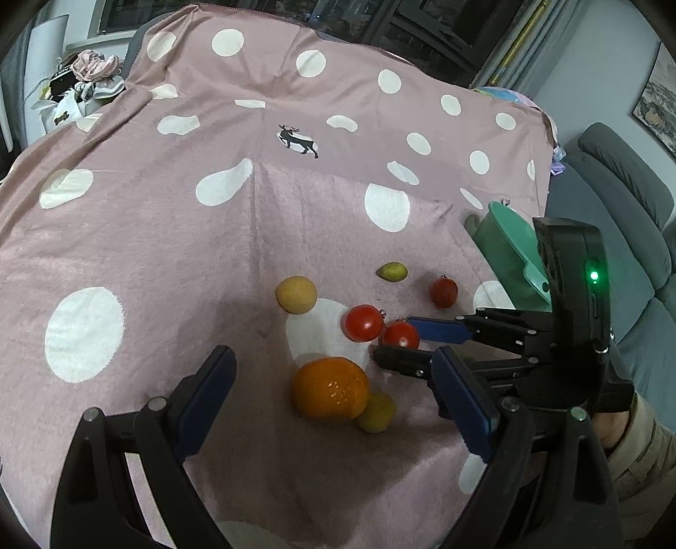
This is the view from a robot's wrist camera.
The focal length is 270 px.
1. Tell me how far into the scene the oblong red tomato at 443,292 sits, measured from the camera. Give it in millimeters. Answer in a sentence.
From where the picture was taken, the oblong red tomato at 443,292 is about 251 mm away.
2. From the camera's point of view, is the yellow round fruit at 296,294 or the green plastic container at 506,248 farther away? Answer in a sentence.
Of the pair the green plastic container at 506,248 and the yellow round fruit at 296,294, the one farther out is the green plastic container.
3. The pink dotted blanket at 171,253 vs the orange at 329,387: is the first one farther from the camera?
yes
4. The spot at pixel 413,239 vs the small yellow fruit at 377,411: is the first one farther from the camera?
yes
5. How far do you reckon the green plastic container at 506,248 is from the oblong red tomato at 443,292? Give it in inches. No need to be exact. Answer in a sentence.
The vector from the green plastic container at 506,248 to the oblong red tomato at 443,292 has a length of 4 in.
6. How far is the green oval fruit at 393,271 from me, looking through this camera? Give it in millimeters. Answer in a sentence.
The green oval fruit at 393,271 lies at roughly 249 mm from the camera.
